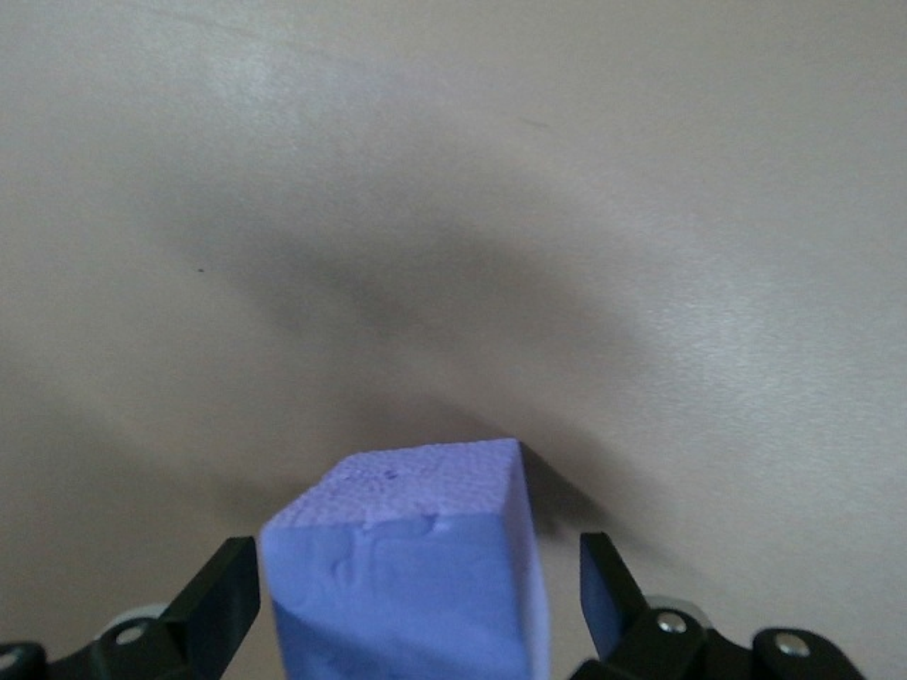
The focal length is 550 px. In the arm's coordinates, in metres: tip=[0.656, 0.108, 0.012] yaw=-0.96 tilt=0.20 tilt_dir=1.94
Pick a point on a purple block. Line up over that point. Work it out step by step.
Purple block: pixel (404, 582)
Spot straight below the gripper: (420, 541)
Offset right in the image ≈ 0.008 m, after correcting for the viewing angle (in raw pixels, the point is left of the landing spot)
Offset up in the image ≈ 0.011 m, after correcting for the viewing angle (in raw pixels, the point is below the landing spot)
Image right, in the arm's axes = (cos(yaw), sin(yaw)) = (cos(-0.96), sin(-0.96)) = (0.574, -0.819)
Image up, in the arm's axes = (-sin(yaw), cos(yaw)) = (0.819, 0.574)
Move = offset right × image right + offset up × image up = 0.008 × (0.574, -0.819) + 0.011 × (0.819, 0.574) = (0.014, 0.000) m
Goal = tip + move = (0.656, 0.108) + (0.014, 0.000) = (0.670, 0.108) m
Distance to move = √(0.014² + 0.000²) = 0.014 m
Lined up before the move (within 0.02 m)? 0.014 < 0.02, so yes
